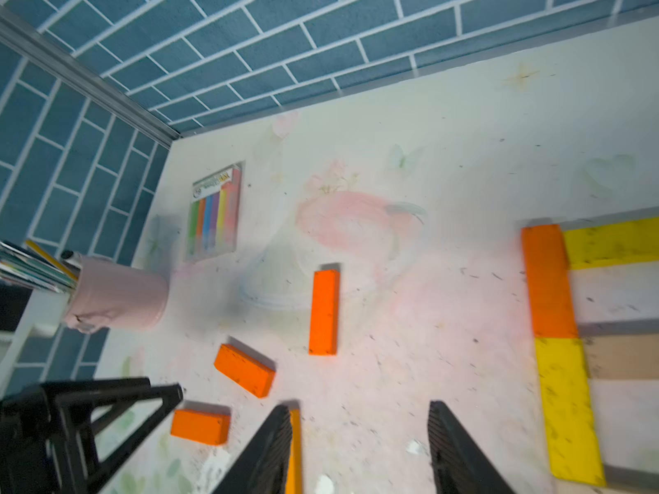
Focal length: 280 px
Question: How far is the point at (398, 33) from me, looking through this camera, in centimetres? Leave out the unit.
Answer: 36.3

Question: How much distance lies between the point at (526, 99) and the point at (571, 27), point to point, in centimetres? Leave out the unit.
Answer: 9.6

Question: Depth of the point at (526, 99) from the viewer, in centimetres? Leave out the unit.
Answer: 28.8

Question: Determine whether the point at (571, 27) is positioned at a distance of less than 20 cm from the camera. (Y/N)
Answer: N

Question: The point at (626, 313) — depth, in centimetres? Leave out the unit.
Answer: 19.6

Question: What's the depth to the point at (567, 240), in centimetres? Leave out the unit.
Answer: 21.9

